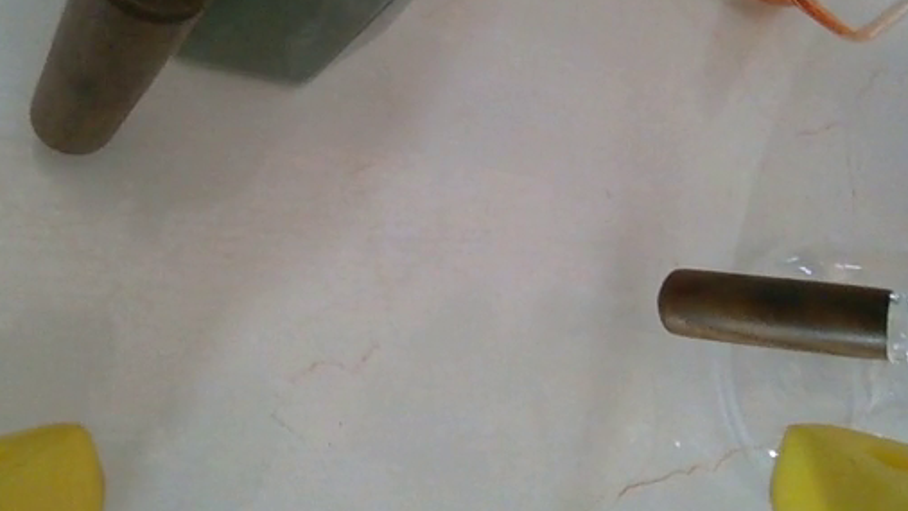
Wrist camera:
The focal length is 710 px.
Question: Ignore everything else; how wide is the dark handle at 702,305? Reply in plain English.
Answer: Roughly 2.0 cm.

